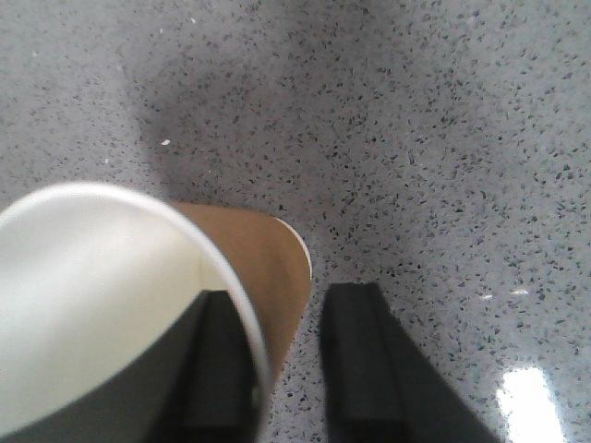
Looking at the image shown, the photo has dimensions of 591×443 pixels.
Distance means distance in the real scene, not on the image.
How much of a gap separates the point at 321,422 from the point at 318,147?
0.137 metres

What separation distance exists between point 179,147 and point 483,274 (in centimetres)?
17.1

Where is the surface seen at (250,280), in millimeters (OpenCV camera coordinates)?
(-8, 17, 98)

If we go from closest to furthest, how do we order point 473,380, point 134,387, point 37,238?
point 134,387 < point 37,238 < point 473,380

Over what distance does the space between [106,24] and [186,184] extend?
114 mm

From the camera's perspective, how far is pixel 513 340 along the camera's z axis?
20.1 centimetres

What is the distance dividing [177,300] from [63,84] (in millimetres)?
185

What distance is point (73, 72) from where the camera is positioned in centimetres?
28.4

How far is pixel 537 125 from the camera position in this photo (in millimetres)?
201

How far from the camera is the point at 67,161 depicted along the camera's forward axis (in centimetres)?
28.2

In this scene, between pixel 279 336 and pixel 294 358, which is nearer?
pixel 279 336

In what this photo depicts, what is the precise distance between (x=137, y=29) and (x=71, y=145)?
0.081 metres

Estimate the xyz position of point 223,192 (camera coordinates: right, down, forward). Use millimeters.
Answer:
(-35, -6, 250)

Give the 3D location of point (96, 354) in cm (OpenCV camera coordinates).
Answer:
(-5.9, 4.7, 14.3)

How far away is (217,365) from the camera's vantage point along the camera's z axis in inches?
3.08

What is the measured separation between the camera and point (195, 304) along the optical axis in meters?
0.098

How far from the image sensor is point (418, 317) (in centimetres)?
21.3

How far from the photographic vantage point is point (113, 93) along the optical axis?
0.274 m

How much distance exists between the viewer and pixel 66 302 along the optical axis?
13.7 cm

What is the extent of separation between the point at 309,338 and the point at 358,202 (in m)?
0.071

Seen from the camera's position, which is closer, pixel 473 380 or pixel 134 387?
pixel 134 387

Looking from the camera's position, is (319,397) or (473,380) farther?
(319,397)

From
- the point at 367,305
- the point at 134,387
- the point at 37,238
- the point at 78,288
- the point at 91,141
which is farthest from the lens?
the point at 91,141
